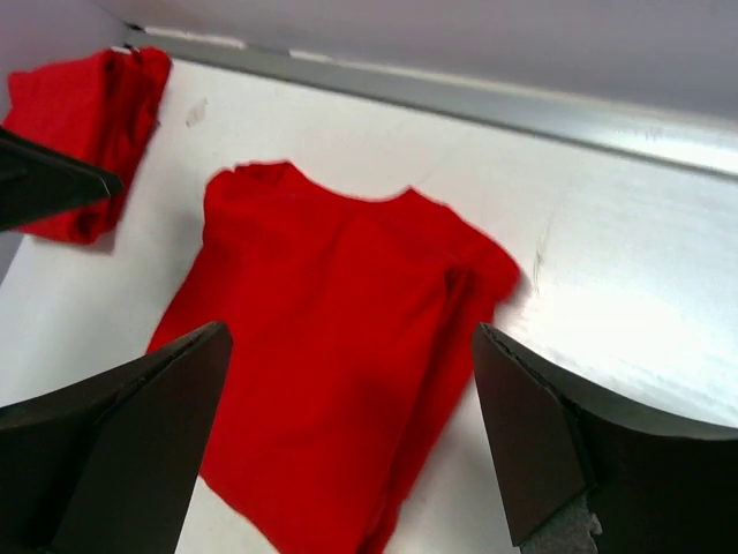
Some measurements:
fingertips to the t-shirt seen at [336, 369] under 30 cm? yes
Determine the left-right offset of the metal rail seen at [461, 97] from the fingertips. 6.7 cm to the right
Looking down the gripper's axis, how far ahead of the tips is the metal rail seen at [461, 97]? 20.9 cm
